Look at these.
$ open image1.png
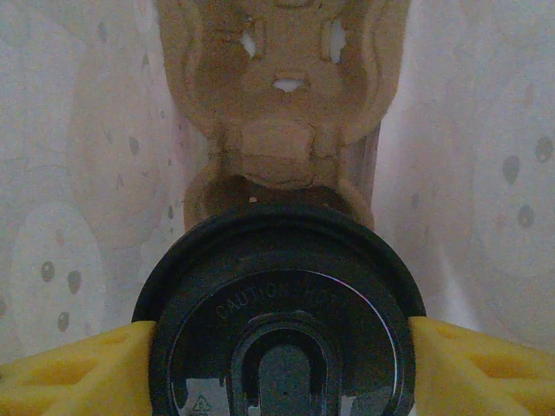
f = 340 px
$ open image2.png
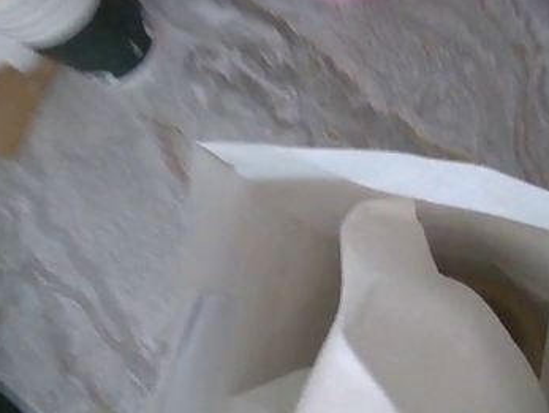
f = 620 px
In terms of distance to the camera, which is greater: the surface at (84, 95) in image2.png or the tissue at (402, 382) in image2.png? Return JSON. {"result": "surface at (84, 95) in image2.png"}
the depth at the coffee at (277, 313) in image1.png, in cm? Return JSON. {"result_cm": 7.8}
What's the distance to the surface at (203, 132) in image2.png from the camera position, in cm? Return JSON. {"result_cm": 45.1}
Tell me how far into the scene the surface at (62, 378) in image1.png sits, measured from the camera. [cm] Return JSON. {"result_cm": 7.0}
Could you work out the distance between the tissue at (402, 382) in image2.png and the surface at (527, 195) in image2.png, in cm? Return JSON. {"result_cm": 6.7}
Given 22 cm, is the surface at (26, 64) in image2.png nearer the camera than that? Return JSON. {"result": false}
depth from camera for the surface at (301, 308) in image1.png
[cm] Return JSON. {"result_cm": 7.9}
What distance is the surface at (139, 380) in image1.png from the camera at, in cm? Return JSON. {"result_cm": 7.7}
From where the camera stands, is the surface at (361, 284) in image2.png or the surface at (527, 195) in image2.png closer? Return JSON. {"result": "surface at (527, 195) in image2.png"}
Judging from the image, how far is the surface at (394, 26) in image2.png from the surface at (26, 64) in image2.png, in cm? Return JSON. {"result_cm": 26.9}
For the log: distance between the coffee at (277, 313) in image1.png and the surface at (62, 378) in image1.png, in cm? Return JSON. {"result_cm": 4.7}
